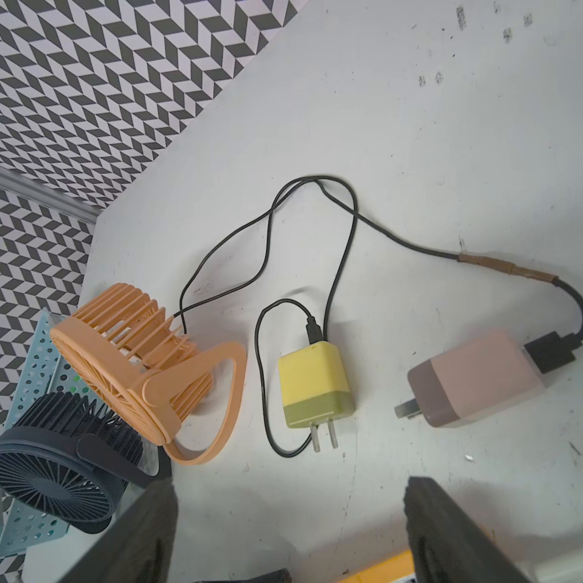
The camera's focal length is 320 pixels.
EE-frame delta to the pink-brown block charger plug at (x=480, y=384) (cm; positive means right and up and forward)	+8.4, +0.0, +4.5
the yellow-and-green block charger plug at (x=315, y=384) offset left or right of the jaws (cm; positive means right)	+2.6
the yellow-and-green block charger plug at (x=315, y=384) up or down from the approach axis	down
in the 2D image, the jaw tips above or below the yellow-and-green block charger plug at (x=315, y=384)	below
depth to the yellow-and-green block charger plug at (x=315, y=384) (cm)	19.7
